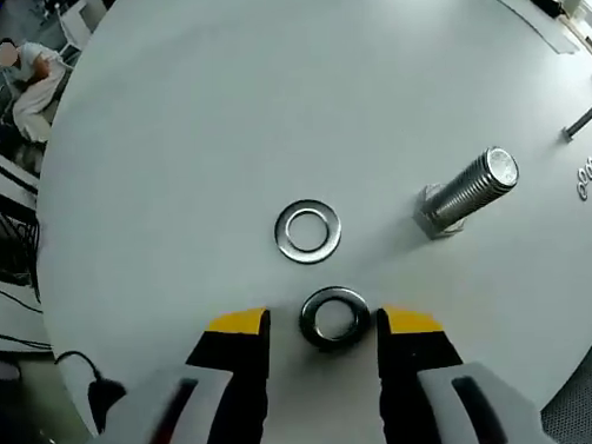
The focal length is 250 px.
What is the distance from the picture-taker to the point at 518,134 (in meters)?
0.136

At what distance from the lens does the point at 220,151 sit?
15.8cm

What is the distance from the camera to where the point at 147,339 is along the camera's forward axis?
13.3cm

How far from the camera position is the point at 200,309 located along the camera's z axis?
135 millimetres

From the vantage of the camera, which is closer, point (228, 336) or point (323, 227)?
point (228, 336)

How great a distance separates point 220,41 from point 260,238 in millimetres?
204

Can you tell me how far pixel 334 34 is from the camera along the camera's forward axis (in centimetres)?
18.0

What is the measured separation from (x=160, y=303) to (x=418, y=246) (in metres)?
0.162

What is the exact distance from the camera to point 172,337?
0.433 ft

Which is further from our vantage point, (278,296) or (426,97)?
(426,97)

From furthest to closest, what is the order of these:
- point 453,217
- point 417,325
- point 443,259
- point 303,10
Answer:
point 303,10
point 443,259
point 453,217
point 417,325

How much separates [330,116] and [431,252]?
0.109 m

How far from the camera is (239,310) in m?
0.132

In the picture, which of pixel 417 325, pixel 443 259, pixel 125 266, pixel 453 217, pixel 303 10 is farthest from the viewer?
pixel 303 10

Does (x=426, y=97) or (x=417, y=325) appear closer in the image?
(x=417, y=325)

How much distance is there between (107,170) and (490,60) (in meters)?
0.391

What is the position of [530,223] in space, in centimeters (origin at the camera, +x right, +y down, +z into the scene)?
(16.7, 0.6, 12.0)

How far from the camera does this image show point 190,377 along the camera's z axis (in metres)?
0.058

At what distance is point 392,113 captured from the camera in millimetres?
152

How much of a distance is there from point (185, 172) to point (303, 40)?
154mm

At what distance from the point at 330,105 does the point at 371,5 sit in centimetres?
17.8

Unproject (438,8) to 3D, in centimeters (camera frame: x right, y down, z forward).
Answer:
(17.6, -27.0, 18.9)

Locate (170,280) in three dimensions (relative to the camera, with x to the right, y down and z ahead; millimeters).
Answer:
(-80, 38, 141)
